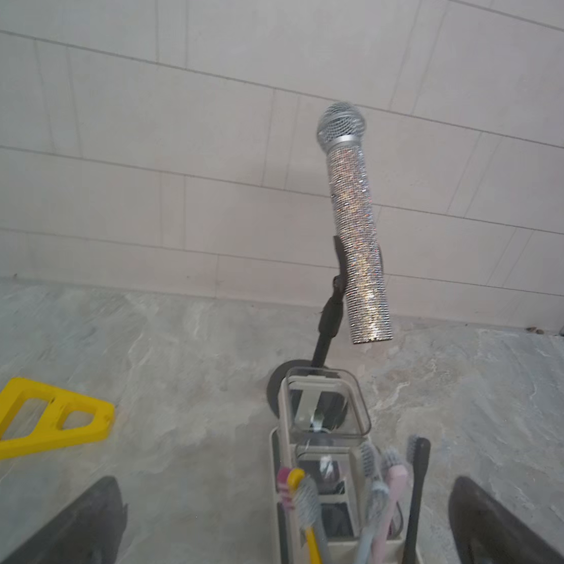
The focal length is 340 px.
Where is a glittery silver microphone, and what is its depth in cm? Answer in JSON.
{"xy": [342, 121], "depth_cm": 32.3}
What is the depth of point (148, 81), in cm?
44.7
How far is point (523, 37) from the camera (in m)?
0.46
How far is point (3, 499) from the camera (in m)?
0.30
